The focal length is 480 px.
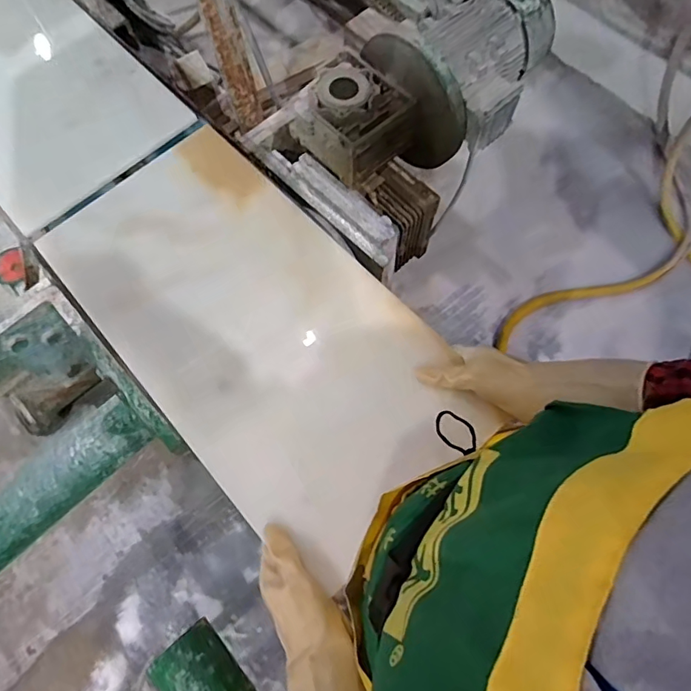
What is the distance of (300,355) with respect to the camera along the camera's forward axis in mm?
572

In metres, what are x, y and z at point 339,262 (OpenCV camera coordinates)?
(-0.007, -0.107, 0.616)

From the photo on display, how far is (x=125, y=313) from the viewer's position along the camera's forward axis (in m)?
0.610

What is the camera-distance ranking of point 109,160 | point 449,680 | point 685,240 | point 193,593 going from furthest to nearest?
1. point 685,240
2. point 193,593
3. point 109,160
4. point 449,680

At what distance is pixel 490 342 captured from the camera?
4.648ft

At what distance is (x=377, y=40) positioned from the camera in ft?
2.109

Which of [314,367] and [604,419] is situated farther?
[314,367]

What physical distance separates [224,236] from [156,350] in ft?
0.586

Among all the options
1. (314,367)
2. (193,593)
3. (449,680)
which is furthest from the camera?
(193,593)

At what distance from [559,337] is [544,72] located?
1.032m

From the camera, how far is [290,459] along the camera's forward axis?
53.6 centimetres

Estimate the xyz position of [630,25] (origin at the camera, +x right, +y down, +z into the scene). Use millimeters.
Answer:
(1029, -1159, 1727)

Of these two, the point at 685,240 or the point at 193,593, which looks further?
the point at 685,240

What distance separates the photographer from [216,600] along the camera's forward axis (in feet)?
3.935

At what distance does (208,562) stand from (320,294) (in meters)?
0.941

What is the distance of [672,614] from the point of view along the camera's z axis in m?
0.187

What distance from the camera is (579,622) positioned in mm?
203

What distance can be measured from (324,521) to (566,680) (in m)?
0.337

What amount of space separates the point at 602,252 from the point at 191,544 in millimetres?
1514

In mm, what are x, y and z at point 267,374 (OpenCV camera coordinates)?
(-93, 34, 569)

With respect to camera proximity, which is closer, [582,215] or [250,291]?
[250,291]

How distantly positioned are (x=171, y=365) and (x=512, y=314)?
1093mm

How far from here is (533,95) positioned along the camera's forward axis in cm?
177.6
